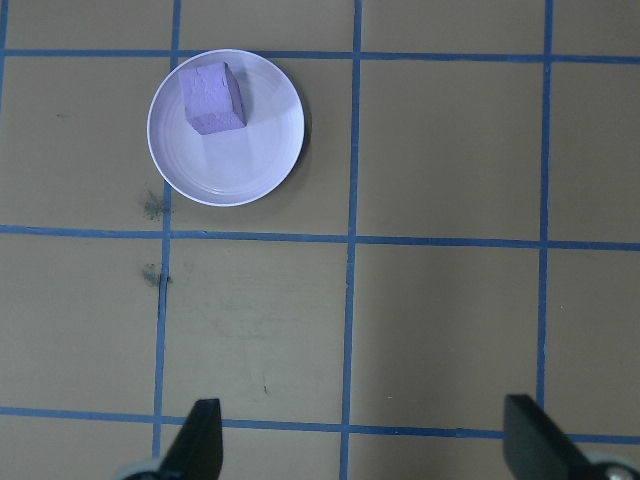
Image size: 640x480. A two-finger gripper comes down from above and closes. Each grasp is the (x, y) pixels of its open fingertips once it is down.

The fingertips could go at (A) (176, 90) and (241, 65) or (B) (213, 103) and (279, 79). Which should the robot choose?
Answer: A

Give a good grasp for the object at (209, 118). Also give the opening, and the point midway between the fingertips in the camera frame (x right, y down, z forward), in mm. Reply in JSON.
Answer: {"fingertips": [[182, 106], [245, 94]], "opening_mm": 80, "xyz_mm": [-138, -169, 571]}

